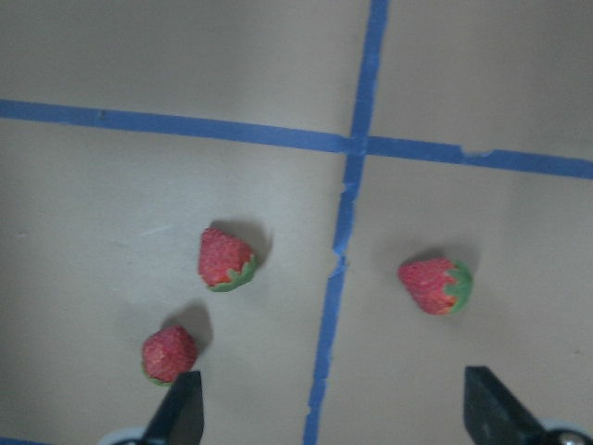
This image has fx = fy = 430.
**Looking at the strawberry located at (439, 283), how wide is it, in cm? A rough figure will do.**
3 cm

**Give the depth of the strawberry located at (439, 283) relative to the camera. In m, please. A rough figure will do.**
0.22 m

